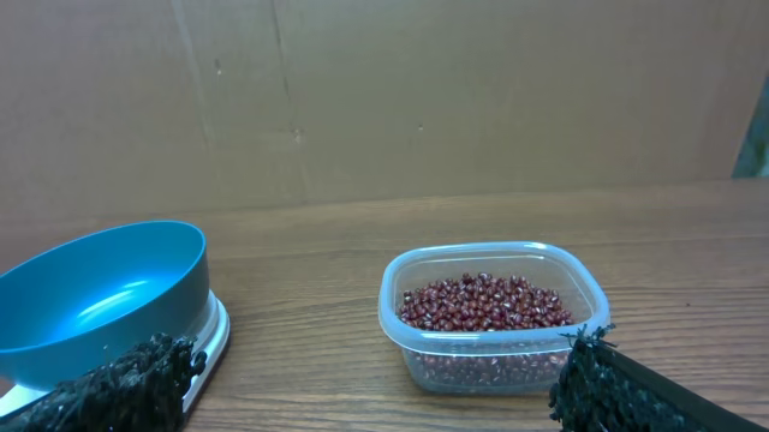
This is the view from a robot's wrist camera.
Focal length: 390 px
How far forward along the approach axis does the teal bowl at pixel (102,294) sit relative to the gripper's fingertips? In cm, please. 23.0 cm
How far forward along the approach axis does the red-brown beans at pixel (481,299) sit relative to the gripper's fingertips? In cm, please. 18.4 cm
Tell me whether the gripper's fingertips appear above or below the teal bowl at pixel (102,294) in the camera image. below
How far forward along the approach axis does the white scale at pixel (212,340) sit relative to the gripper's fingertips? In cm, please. 18.9 cm
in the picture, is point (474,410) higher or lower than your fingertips lower
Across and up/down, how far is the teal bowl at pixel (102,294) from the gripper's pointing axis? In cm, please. 26.8 cm left; 15.2 cm down
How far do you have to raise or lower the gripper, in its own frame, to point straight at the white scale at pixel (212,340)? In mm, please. 170 mm down
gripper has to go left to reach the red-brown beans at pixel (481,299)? no
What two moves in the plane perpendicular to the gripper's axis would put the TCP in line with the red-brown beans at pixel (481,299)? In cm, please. 7.9 cm right; 12.1 cm down
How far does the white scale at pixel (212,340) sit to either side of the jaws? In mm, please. 149 mm left
